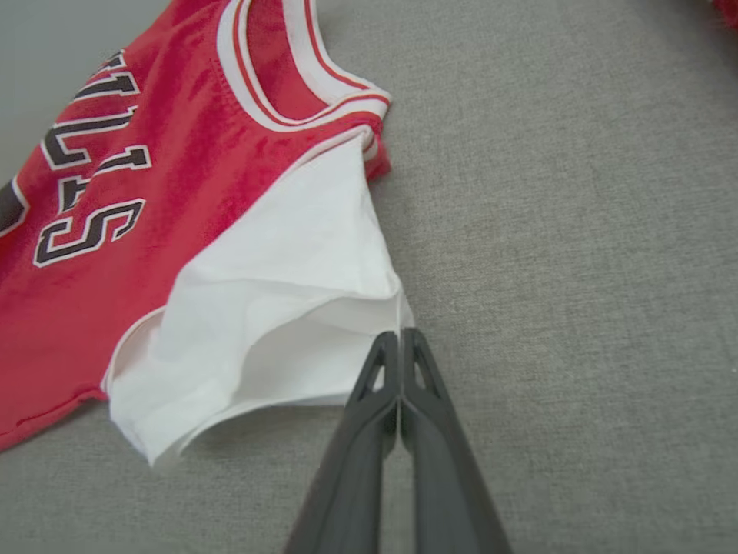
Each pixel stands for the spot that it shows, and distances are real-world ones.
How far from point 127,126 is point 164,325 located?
0.464 feet

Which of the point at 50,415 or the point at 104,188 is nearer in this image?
the point at 50,415

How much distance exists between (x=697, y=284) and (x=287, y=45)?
0.244m

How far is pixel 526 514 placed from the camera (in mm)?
111

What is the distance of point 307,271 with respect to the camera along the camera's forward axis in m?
0.136

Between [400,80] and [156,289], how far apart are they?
6.80 inches

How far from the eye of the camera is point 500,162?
0.561ft

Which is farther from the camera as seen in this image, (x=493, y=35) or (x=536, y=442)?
(x=493, y=35)

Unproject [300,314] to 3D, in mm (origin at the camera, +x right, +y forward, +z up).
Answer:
(-22, 124, -12)

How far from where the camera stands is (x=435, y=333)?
14.4 centimetres

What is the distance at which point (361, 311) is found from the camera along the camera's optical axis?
4.98 inches

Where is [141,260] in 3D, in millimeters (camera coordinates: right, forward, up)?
(-119, 205, 8)

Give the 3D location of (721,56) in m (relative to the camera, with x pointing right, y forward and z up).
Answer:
(0.160, 0.164, 0.101)

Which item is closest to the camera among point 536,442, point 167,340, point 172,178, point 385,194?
point 536,442

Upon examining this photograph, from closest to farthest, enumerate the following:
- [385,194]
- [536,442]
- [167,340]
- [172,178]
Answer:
[536,442] < [167,340] < [385,194] < [172,178]

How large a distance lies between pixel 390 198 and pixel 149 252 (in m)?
0.129

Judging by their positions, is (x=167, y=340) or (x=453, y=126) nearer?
(x=167, y=340)

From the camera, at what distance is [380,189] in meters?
0.185

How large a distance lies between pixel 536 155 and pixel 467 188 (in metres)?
0.034

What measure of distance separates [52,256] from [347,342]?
19.2 centimetres

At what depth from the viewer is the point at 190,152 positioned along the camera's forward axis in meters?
0.217

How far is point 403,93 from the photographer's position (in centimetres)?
21.5

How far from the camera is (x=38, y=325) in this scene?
0.213 m
